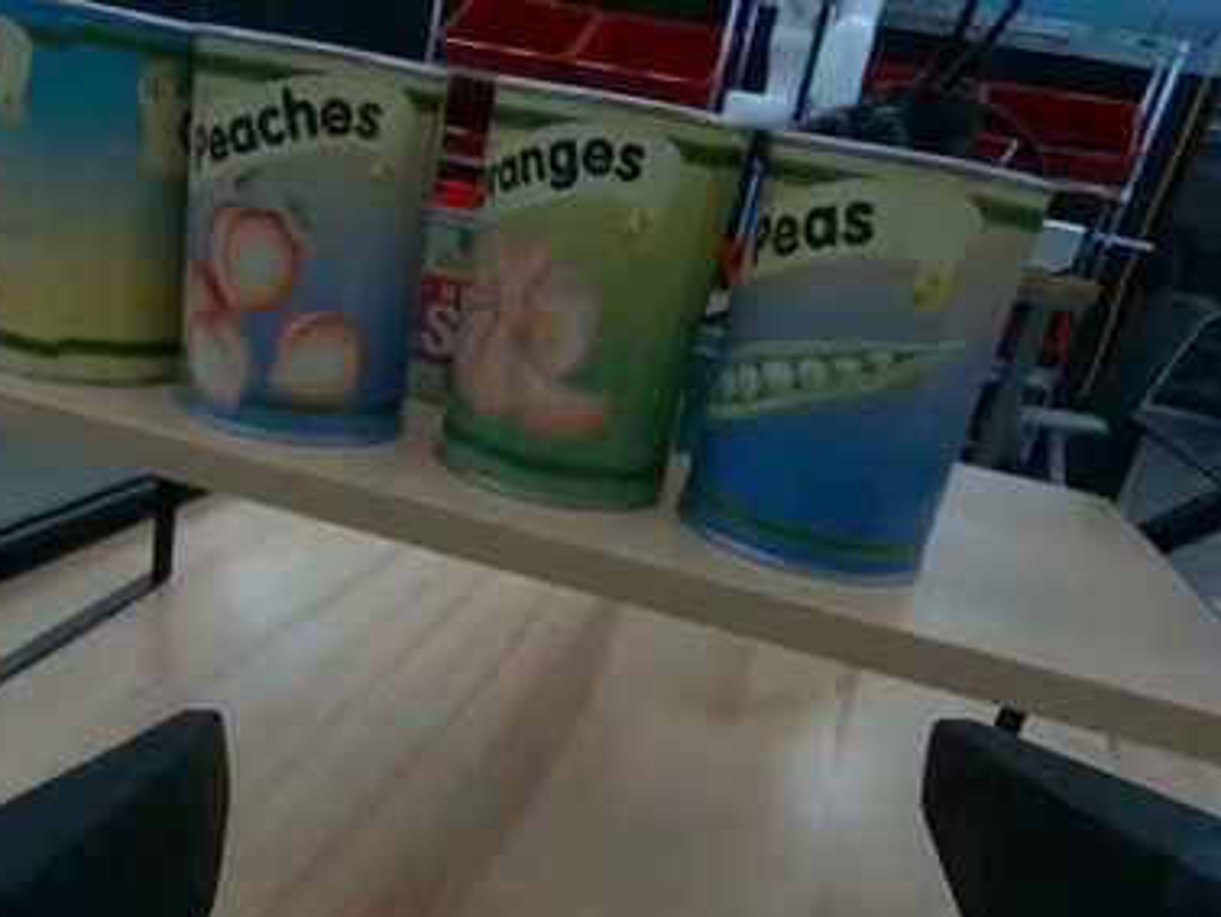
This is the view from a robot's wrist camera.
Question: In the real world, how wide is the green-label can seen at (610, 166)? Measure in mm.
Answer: 60mm

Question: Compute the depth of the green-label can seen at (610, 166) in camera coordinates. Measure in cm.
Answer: 24.1cm

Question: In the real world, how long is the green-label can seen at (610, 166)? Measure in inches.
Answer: 3.8in

